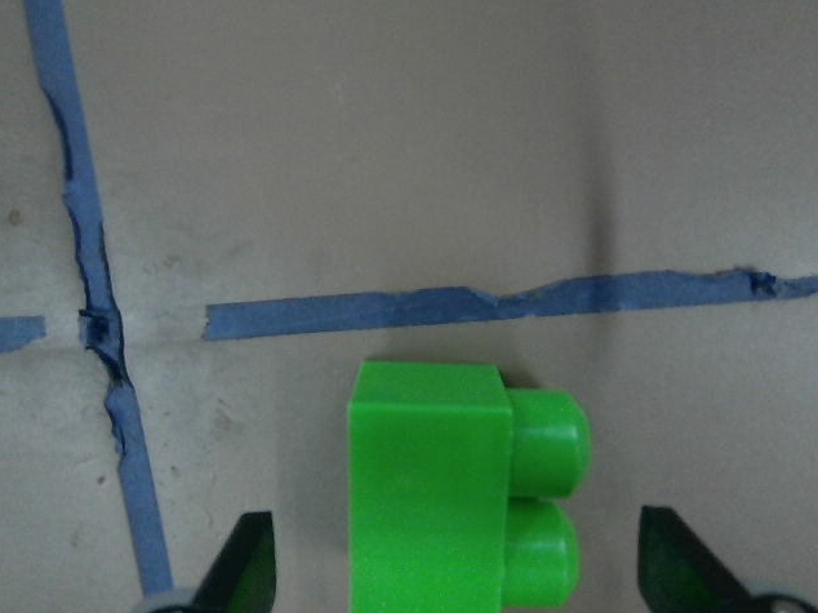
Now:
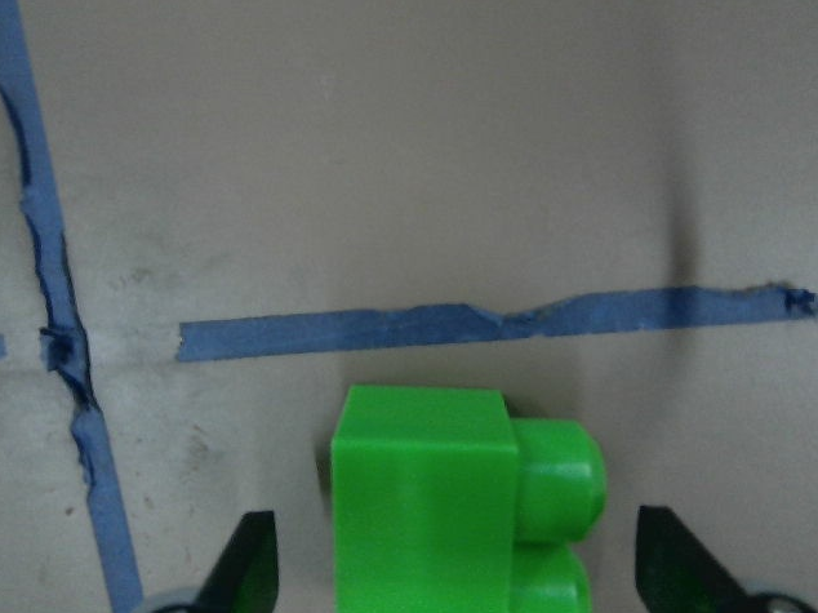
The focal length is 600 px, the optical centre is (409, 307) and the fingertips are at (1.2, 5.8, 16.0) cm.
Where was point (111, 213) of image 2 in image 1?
[145, 205]
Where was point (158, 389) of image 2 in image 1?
[185, 365]
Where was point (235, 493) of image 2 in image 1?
[255, 461]
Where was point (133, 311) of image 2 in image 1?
[164, 294]
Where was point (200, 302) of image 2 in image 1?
[225, 286]
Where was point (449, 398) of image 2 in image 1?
[450, 371]
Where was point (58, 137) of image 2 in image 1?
[98, 137]
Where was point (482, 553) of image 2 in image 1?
[480, 507]
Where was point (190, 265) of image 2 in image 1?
[216, 252]
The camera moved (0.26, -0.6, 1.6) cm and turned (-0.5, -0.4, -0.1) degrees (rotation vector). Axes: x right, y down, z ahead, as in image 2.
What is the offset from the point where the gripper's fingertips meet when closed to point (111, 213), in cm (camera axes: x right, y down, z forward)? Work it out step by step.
Same point in image 1: (145, 205)
Lens distortion: small
Without the rotation = (145, 205) rotated by (0.5, 0.4, 0.1) degrees = (150, 199)
Shift in x = 150 - 111 = 39 px
Pixels from centre = 150 - 409 = -259 px
Depth = (focal length · move right - pixels from centre · move ahead) / shift = (600 · 0.26 - (-259) · 1.6) / 39 = (156 - (-414.4)) / 39 = 570.4 / 39 = 14.6 cm
Right of the camera = (x - centre x) · depth / focal length = (111 - 409) · 14.6 / 600 = -7.3 cm
Down from the camera = (y - centre y) · depth / focal length = (213 - 307) · 14.6 / 600 = -2.3 cm
From the fingertips = (right, down, depth) - fingertips = (-7.3, -2.3, 14.6) - (1.2, 5.8, 16.0) = (-8.5, -8.1, -1.4) cm
Between the fingers? no
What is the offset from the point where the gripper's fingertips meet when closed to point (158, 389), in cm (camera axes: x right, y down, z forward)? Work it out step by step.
Same point in image 1: (185, 365)
Lens distortion: small
Without the rotation = (185, 365) rotated by (0.5, 0.4, 0.1) degrees = (190, 359)
Shift in x = 190 - 158 = 32 px
Pixels from centre = 190 - 409 = -219 px
Depth = (focal length · move right - pixels from centre · move ahead) / shift = (600 · 0.26 - (-219) · 1.6) / 32 = (156 - (-350.4)) / 32 = 506.4 / 32 = 15.8 cm
Right of the camera = (x - centre x) · depth / focal length = (158 - 409) · 15.8 / 600 = -6.6 cm
Down from the camera = (y - centre y) · depth / focal length = (389 - 307) · 15.8 / 600 = 2.2 cm
From the fingertips = (right, down, depth) - fingertips = (-6.6, 2.2, 15.8) - (1.2, 5.8, 16.0) = (-7.8, -3.6, -0.2) cm
Between the fingers? no
